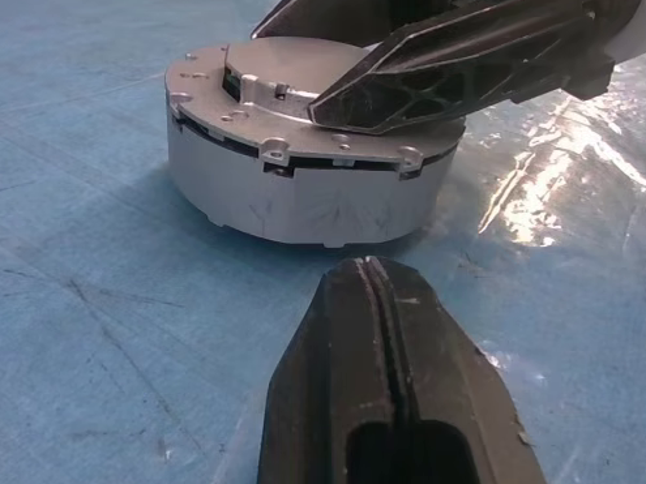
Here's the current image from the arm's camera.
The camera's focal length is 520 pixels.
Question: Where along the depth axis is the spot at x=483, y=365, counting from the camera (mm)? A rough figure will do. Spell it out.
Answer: Sixty-nine millimetres

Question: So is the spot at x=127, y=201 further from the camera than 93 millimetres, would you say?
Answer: Yes

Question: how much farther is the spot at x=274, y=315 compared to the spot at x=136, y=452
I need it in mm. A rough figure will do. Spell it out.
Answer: Thirty-five millimetres

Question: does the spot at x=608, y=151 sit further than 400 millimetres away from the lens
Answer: No

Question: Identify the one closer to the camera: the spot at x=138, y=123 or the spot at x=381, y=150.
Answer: The spot at x=381, y=150

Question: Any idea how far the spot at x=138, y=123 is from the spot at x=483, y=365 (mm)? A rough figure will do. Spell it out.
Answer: One hundred eighty-seven millimetres

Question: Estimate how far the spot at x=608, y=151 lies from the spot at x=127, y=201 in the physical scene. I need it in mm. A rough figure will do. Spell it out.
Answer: Two hundred twenty-eight millimetres

